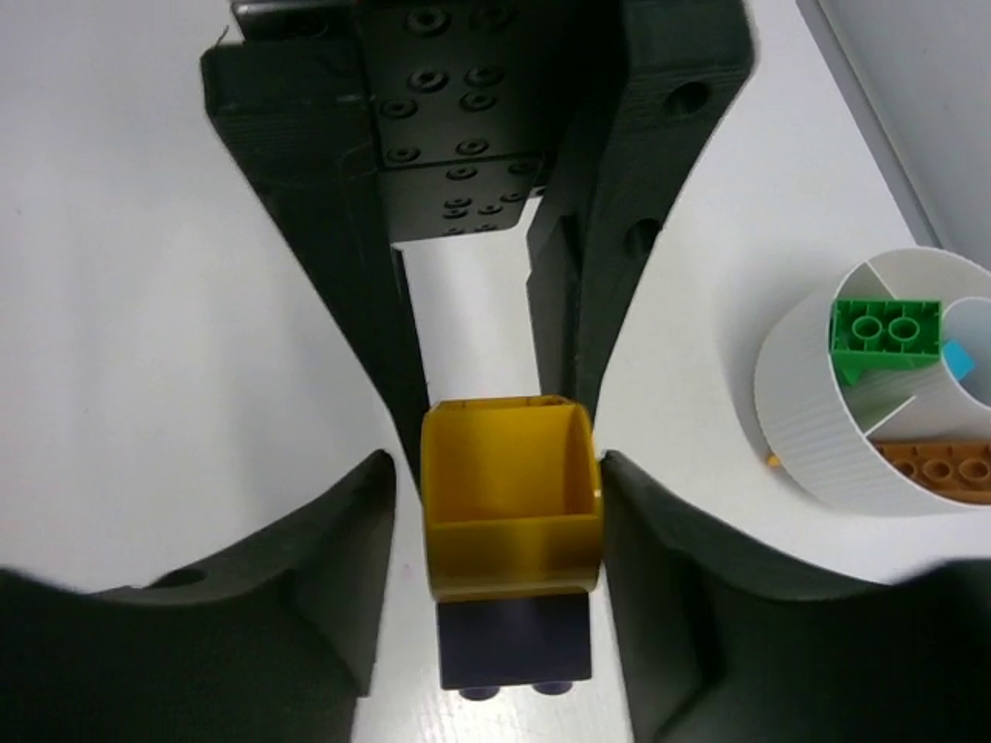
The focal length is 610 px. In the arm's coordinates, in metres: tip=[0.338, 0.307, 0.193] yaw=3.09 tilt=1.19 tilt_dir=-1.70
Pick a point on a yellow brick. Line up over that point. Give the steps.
Yellow brick: pixel (511, 482)
Where the gripper would land: (495, 471)
Gap right in the picture: about -0.001 m
Gap up in the picture: about -0.007 m
Picture right, in the arm's axes = (cos(yaw), sin(yaw)) = (cos(3.09), sin(3.09)) = (-0.999, 0.052)
Picture up, in the arm's axes = (-sin(yaw), cos(yaw)) = (-0.052, -0.999)
Move = gap right * picture right + gap up * picture up = -0.001 * (-0.999, 0.052) + (-0.007) * (-0.052, -0.999) = (0.001, 0.007) m
Target = tip + move = (0.338, 0.307) + (0.001, 0.007) = (0.339, 0.314) m
Distance to move = sqrt(0.001^2 + 0.007^2) = 0.007 m
Lined up before the move (within 0.02 m)? 0.007 < 0.02, so yes
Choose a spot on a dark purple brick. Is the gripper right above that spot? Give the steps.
Dark purple brick: pixel (511, 652)
Where the gripper would land: (495, 471)
Gap right in the picture: about 0.001 m
Gap up in the picture: about -0.040 m
Picture right, in the arm's axes = (cos(yaw), sin(yaw)) = (cos(3.09), sin(3.09)) = (-0.999, 0.052)
Picture up, in the arm's axes = (-sin(yaw), cos(yaw)) = (-0.052, -0.999)
Move = gap right * picture right + gap up * picture up = 0.001 * (-0.999, 0.052) + (-0.040) * (-0.052, -0.999) = (0.001, 0.040) m
Target = tip + move = (0.338, 0.307) + (0.001, 0.040) = (0.339, 0.347) m
Distance to move = sqrt(0.001^2 + 0.040^2) = 0.040 m
Lined up (within 0.02 m)? 0.040 >= 0.02, so no
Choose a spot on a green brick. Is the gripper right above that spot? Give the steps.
Green brick: pixel (886, 332)
Where the gripper would land: (495, 471)
Gap right in the picture: about 0.218 m
Gap up in the picture: about 0.093 m
Picture right, in the arm's axes = (cos(yaw), sin(yaw)) = (cos(3.09), sin(3.09)) = (-0.999, 0.052)
Picture up, in the arm's axes = (-sin(yaw), cos(yaw)) = (-0.052, -0.999)
Move = gap right * picture right + gap up * picture up = 0.218 * (-0.999, 0.052) + 0.093 * (-0.052, -0.999) = (-0.223, -0.082) m
Target = tip + move = (0.338, 0.307) + (-0.223, -0.082) = (0.115, 0.225) m
Distance to move = sqrt((-0.223)^2 + (-0.082)^2) = 0.238 m
Lined up (within 0.02 m)? 0.238 >= 0.02, so no
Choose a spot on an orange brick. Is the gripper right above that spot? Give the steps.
Orange brick: pixel (937, 466)
Where the gripper would land: (495, 471)
Gap right in the picture: about 0.264 m
Gap up in the picture: about 0.032 m
Picture right, in the arm's axes = (cos(yaw), sin(yaw)) = (cos(3.09), sin(3.09)) = (-0.999, 0.052)
Picture up, in the arm's axes = (-sin(yaw), cos(yaw)) = (-0.052, -0.999)
Move = gap right * picture right + gap up * picture up = 0.264 * (-0.999, 0.052) + 0.032 * (-0.052, -0.999) = (-0.265, -0.018) m
Target = tip + move = (0.338, 0.307) + (-0.265, -0.018) = (0.073, 0.289) m
Distance to move = sqrt((-0.265)^2 + (-0.018)^2) = 0.266 m
Lined up (within 0.02 m)? 0.266 >= 0.02, so no
